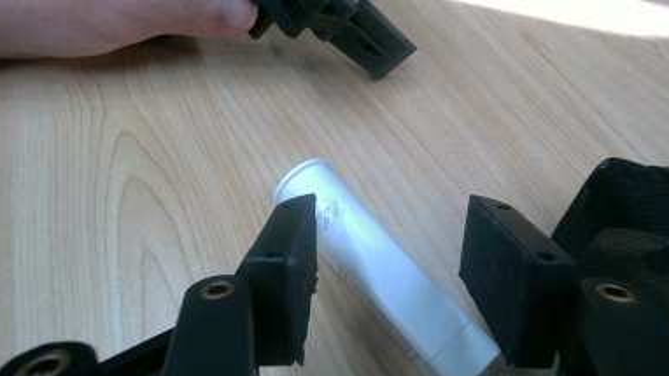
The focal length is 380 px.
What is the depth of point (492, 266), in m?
0.09
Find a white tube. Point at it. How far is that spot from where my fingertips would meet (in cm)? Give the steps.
Where the fingertips would meet: at (383, 231), depth: about 11.2 cm
White tube: at (450, 345), depth: about 11.0 cm
Forward = object depth - fingertip depth = 11.0 - 11.2 = -0.2 cm
Right of the fingertips: about 2.0 cm
Down from the fingertips: about 3.3 cm
Total distance = sqrt(forward^2 + right^2 + down^2) = sqrt((-0.2)^2 + 2.0^2 + 3.3^2) = 3.9 cm
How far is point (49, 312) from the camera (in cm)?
13.4
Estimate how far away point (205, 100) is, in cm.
19.0
